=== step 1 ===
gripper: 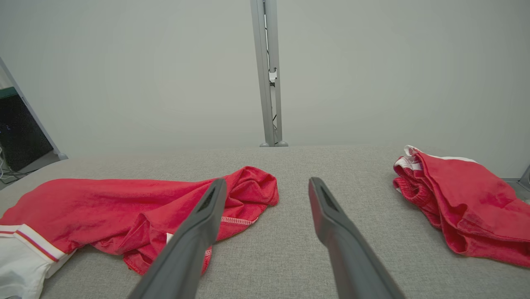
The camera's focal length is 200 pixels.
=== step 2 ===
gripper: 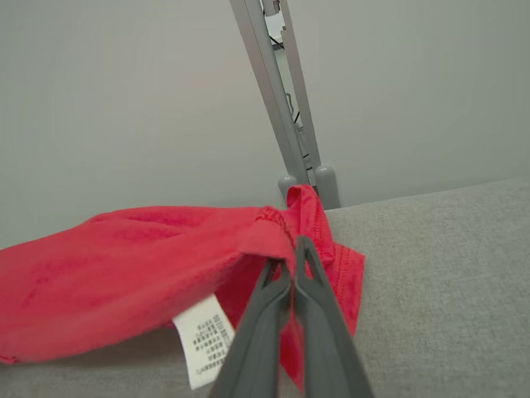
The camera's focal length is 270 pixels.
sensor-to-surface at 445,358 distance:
12.0 cm
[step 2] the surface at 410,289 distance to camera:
15.6 cm
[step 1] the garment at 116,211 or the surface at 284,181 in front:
the garment at 116,211
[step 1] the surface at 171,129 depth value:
81.4 cm
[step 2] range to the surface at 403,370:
12.3 cm
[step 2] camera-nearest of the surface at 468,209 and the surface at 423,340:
the surface at 423,340
